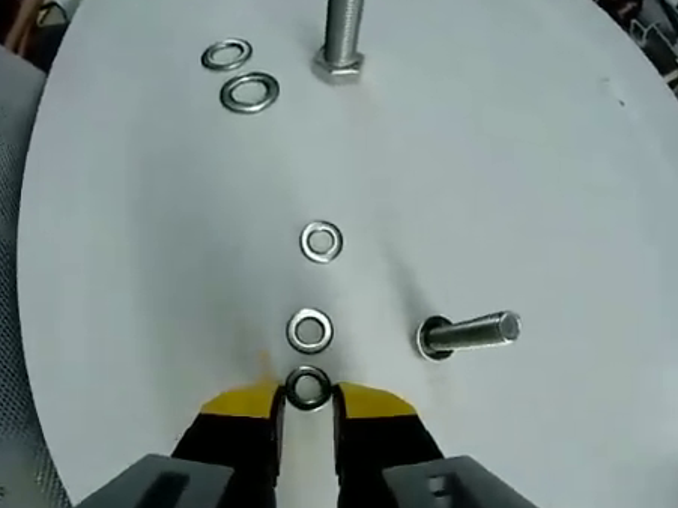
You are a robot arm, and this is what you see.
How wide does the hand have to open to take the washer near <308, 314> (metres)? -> 0.019 m
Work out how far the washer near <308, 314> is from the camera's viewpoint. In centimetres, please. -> 13.4 cm
